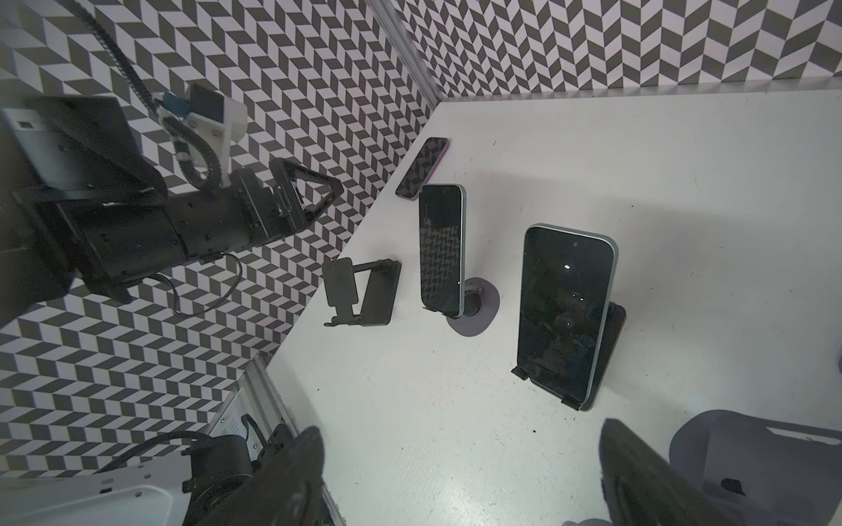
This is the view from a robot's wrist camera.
Horizontal move in the image needed to bring the black folding plastic stand at [615, 336] to the pale-blue-rimmed phone: left.
the depth move for the empty black folding stand at [381, 295] to reach the pale-blue-rimmed phone, relative to the camera, is closer
Horizontally in the image, the black folding plastic stand at [615, 336] is, relative to the empty black folding stand at [381, 295], to the right.
For the pale-blue-rimmed phone versus the black folding plastic stand at [615, 336] in the camera frame, the vertical direction is up.
Which way the round grey-based stand at [477, 314] moves to reach the black folding plastic stand at [615, 336], left or right in the image: right.
toward the black folding plastic stand at [615, 336], the camera-relative depth direction for the empty black folding stand at [381, 295]: closer
